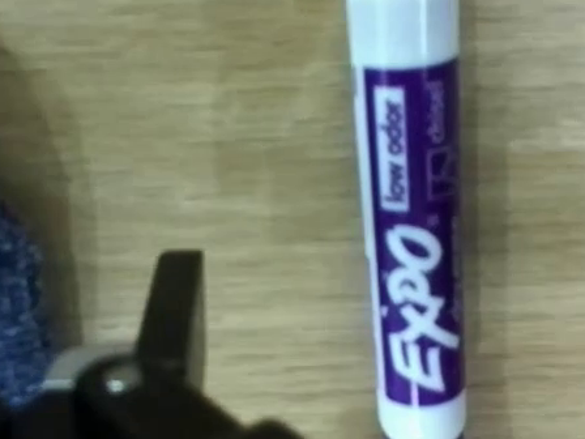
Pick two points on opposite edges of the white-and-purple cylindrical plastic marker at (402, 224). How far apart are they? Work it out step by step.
Actual span ≈ 1.6 cm
Edge pixels: (363, 226), (457, 222)
Span in pixels = sqrt((457 - 363)^2 + (226 - 222)^2) = 94 px
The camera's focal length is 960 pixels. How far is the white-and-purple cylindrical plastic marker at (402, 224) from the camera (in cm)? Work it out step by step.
Distance = focal length * actual span / span in pixels = 960 * 1.6 / 94 = 16.3 cm
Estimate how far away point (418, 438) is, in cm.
17.8
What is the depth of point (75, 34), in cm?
16.5
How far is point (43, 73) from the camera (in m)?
0.168
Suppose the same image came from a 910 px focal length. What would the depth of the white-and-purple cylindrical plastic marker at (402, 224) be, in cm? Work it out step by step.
Distance = focal length * actual span / span in pixels = 910 * 1.6 / 94 = 15.5 cm
